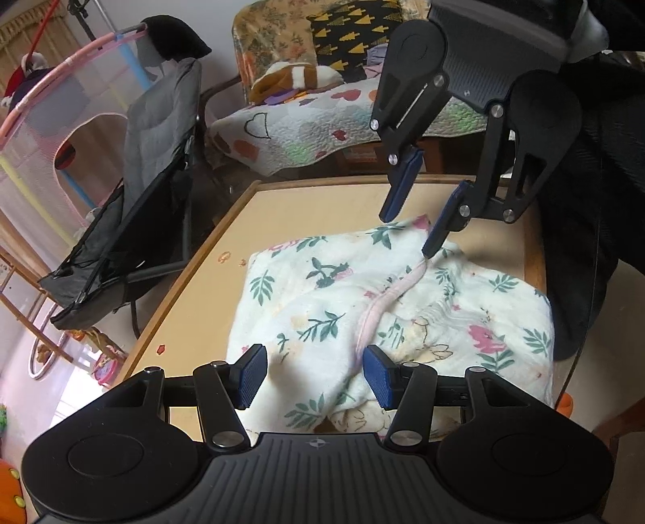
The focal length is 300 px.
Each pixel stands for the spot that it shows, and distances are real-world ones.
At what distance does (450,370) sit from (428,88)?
166 millimetres

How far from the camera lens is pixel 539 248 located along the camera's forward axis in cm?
20.8

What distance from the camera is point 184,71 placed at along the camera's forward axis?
0.657m

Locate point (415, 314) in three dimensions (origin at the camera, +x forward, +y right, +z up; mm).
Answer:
(183, 59, -21)

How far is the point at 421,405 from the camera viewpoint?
7.4 centimetres

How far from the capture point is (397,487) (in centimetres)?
4.4

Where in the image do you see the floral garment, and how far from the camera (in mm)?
(322, 298), 200 mm

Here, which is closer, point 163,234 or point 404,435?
point 404,435

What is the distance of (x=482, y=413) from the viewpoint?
2.51 inches

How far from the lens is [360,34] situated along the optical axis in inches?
34.87

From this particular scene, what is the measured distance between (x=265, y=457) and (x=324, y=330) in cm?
12.9

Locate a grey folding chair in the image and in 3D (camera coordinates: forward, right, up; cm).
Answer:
(153, 161), at (87.4, -57.0, 40.6)

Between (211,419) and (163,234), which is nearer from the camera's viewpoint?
(211,419)

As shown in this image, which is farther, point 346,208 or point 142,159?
point 142,159

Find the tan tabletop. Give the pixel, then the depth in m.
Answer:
(306, 201), 0.381 m

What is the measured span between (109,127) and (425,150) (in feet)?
8.469

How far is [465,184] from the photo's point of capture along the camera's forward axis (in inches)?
6.20

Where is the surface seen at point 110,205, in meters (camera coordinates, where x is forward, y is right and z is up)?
(0.919, -0.782, 0.279)

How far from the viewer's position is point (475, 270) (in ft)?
0.653

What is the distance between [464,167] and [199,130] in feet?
3.566
